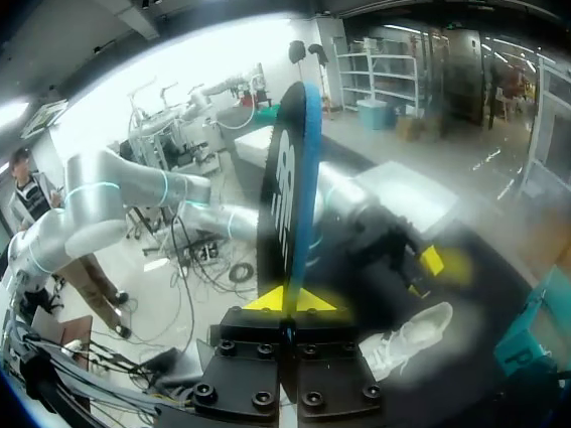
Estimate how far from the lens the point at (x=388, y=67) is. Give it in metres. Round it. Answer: 2.98 metres
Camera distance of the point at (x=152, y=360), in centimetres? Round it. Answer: 67 centimetres
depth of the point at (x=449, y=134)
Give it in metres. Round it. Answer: 2.90 metres
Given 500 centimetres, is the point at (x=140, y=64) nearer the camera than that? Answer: yes
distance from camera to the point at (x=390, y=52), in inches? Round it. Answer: 112 inches
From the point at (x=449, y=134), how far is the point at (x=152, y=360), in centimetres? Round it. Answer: 482 centimetres
